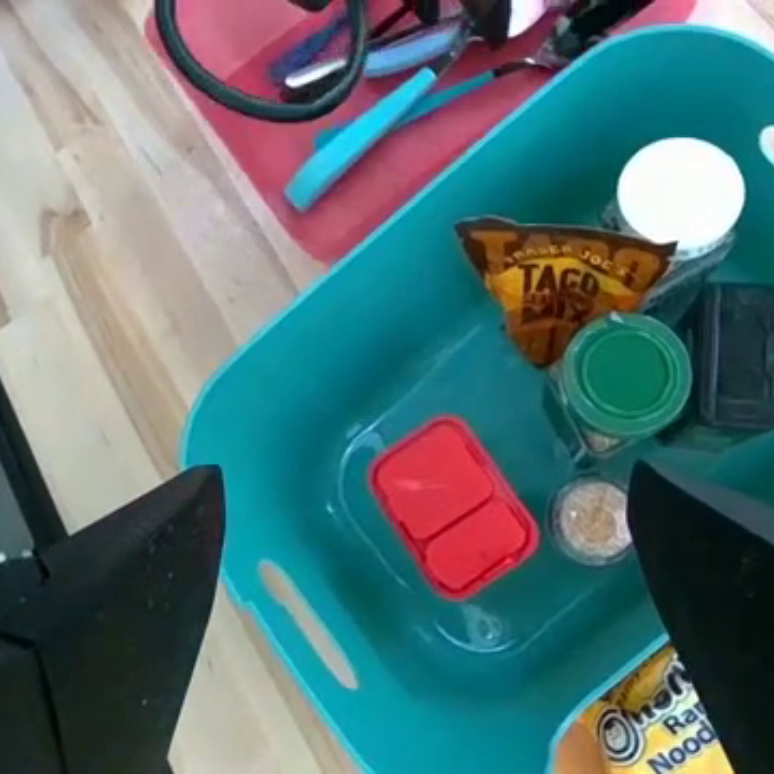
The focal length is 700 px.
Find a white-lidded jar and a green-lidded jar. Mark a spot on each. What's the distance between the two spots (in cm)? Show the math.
White-lidded jar: at (678, 192), depth ≈ 26.0 cm
Green-lidded jar: at (622, 373), depth ≈ 25.0 cm
Gap across the image ≈ 7.2 cm
Depth gap = 26.0 − 25.0 = 1.0 cm
Distance = √(gap across the image² + depth gap²) = √(7.2² + 1.0²) = 7.3 cm
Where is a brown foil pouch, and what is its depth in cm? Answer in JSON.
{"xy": [564, 271], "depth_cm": 28.4}
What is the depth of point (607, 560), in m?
0.289
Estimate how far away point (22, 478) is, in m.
0.411
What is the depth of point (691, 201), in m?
0.259
